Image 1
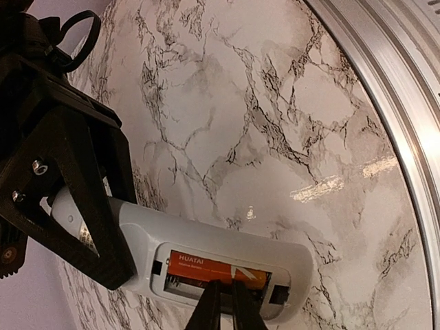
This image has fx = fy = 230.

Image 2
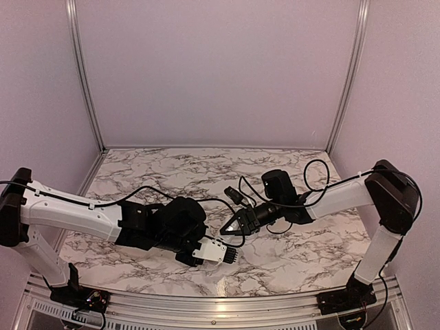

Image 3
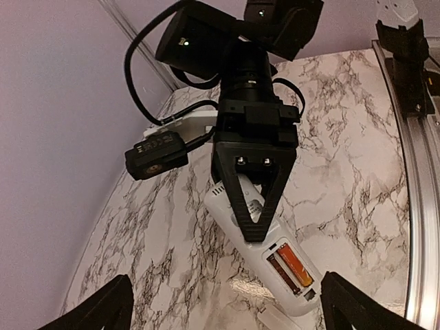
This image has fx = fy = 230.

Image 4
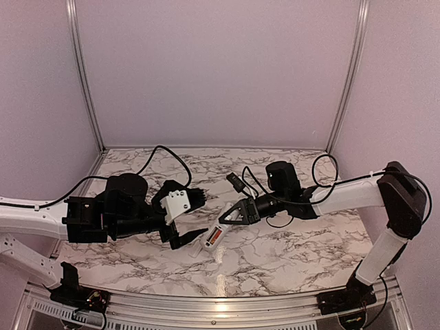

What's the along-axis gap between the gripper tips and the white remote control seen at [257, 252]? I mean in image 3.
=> 0.07m.
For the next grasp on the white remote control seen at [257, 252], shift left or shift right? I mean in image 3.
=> Right.
